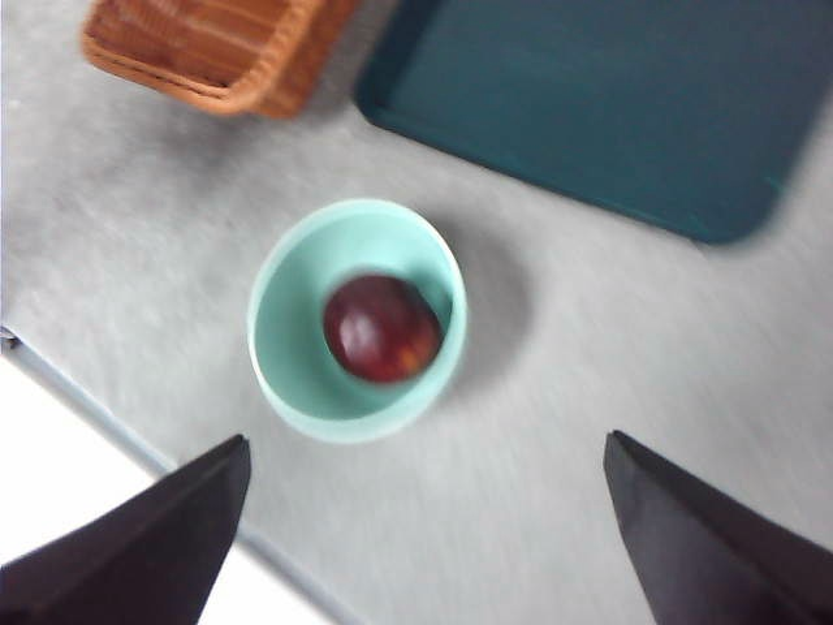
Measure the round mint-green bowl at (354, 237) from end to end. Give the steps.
Physical size: about 12.9 cm
Edges: (357, 199), (357, 442)
Apparent size = 442 - 199 = 243 px
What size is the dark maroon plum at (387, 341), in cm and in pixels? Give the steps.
Physical size: about 5.7 cm
Edges: (355, 277), (405, 377)
Apparent size = sqrt((405 - 355)^2 + (377 - 277)^2) = 112 px
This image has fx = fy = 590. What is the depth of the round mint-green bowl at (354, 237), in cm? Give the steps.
Distance from the camera = focal length * physical size / apparent size = 590 * 12.9 / 243 = 31.3 cm
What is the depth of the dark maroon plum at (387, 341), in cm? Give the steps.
Distance from the camera = focal length * physical size / apparent size = 590 * 5.7 / 112 = 30.0 cm
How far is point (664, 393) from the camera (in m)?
0.290
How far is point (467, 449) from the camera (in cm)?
31.5
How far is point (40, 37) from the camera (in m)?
0.555
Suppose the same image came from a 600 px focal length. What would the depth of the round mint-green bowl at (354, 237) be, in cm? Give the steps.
Distance from the camera = focal length * physical size / apparent size = 600 * 12.9 / 243 = 31.9 cm
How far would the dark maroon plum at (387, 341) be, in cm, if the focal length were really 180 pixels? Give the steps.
Distance from the camera = focal length * physical size / apparent size = 180 * 5.7 / 112 = 9.2 cm
